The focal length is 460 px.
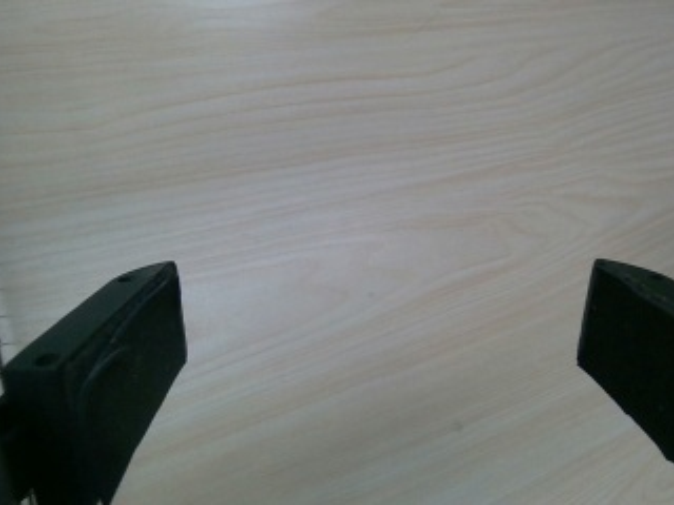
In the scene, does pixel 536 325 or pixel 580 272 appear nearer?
pixel 536 325

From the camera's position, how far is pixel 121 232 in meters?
0.23

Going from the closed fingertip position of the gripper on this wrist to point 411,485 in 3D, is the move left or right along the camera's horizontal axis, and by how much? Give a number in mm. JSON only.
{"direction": "right", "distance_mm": 28}

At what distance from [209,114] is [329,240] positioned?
3.91 inches

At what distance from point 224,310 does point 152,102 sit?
123mm

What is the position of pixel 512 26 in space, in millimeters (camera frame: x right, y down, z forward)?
(134, -173, 346)

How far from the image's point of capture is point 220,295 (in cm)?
23.3

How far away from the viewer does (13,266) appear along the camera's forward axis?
0.21m

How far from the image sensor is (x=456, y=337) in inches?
10.27

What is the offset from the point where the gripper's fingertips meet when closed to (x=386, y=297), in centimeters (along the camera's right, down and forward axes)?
(1.8, 1.8, 14.3)

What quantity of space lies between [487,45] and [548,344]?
0.22 meters

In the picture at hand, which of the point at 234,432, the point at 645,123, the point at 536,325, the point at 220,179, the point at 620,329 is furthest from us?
the point at 645,123

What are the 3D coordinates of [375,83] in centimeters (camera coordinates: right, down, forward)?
(2.5, -11.0, 29.7)

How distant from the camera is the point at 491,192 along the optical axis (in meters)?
0.30

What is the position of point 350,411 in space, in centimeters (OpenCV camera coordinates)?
(0.7, 8.1, 23.4)

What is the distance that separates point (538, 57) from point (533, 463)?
0.28 metres

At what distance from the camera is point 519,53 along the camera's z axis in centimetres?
34.0

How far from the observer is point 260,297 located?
238 millimetres

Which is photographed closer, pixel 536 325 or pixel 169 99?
pixel 169 99

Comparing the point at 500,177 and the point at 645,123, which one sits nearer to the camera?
the point at 500,177

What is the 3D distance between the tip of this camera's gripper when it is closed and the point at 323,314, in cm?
13.5

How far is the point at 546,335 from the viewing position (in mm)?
277

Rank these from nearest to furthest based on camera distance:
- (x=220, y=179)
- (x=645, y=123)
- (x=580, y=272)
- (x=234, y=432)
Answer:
(x=234, y=432) → (x=220, y=179) → (x=580, y=272) → (x=645, y=123)

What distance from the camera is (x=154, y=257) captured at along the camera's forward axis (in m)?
0.23

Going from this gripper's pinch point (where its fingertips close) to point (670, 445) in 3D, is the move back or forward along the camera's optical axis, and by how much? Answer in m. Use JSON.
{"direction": "back", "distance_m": 0.039}

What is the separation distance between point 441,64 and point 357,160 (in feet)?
0.34

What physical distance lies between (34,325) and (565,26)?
1.363 feet
